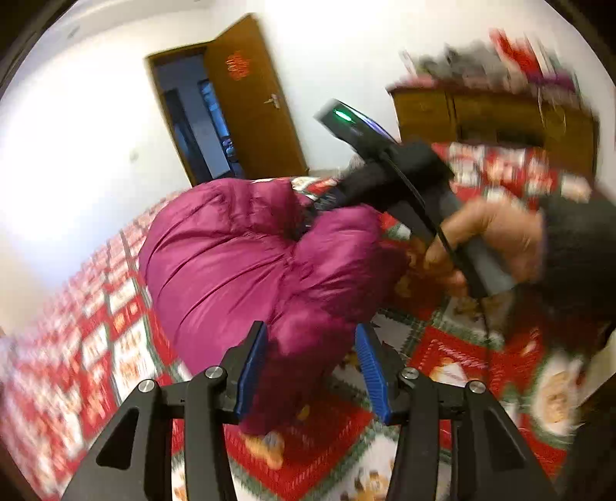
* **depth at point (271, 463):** 12.1 cm.
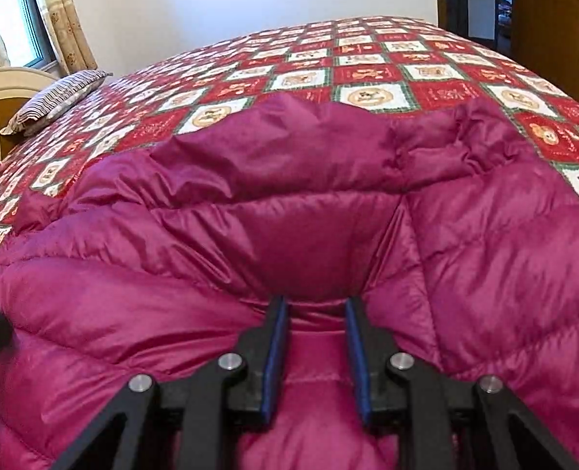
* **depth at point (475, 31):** 259.1 cm.
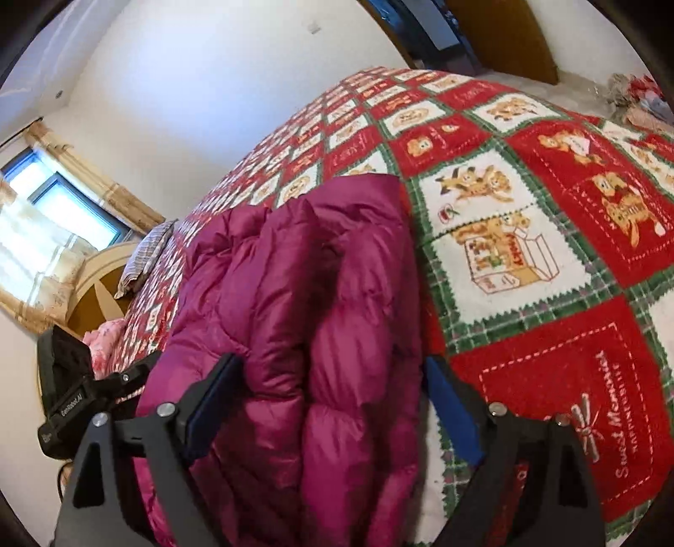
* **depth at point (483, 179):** 14.6 cm.
